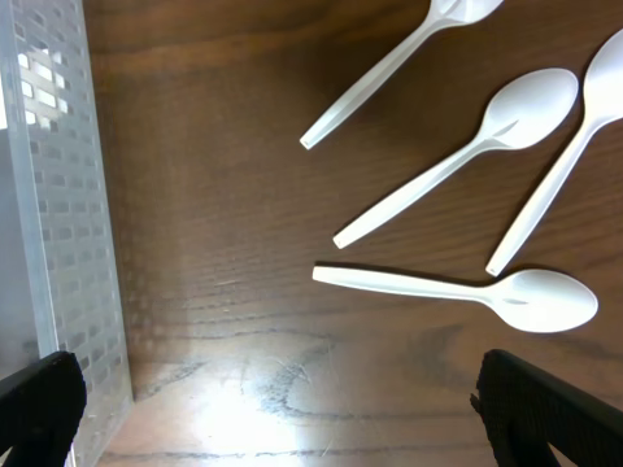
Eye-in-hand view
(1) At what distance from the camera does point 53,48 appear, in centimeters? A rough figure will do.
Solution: 21cm
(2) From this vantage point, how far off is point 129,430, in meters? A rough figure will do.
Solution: 0.27m
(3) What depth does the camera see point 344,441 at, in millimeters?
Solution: 268mm
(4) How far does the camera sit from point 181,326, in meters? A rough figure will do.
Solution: 0.26m
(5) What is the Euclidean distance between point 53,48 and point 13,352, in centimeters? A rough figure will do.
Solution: 19cm
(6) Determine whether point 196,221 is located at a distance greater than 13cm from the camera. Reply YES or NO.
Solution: YES
